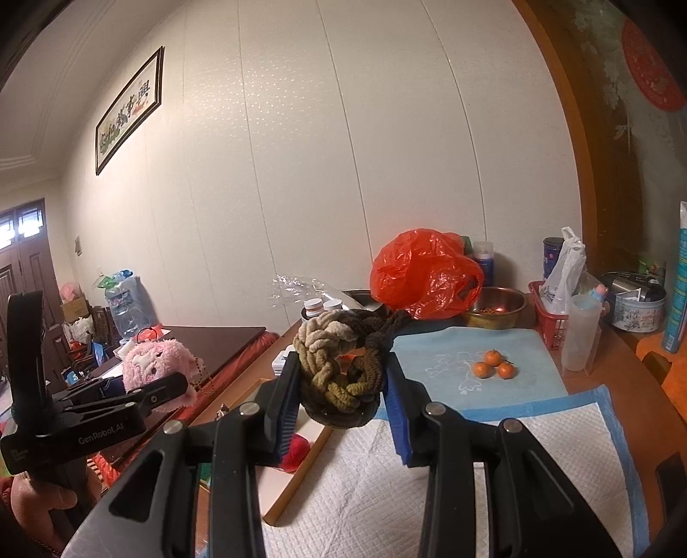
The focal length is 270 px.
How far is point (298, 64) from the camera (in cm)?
71.9
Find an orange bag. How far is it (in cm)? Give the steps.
Location: (425, 275)
Edges: (418, 319), (436, 231)
Apparent size = sqrt((436 - 418)**2 + (319 - 231)**2) = 90 px
Physical size ~ 22.5 cm
Distance = focal length * physical size / apparent size = 270 * 22.5 / 90 = 67.5 cm
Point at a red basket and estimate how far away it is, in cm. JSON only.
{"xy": [545, 322], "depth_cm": 44.9}
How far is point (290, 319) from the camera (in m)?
1.095
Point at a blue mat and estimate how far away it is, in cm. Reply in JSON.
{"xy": [430, 356], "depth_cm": 56.8}
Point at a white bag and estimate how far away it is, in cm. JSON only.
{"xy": [567, 271], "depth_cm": 43.6}
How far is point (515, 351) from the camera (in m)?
0.494
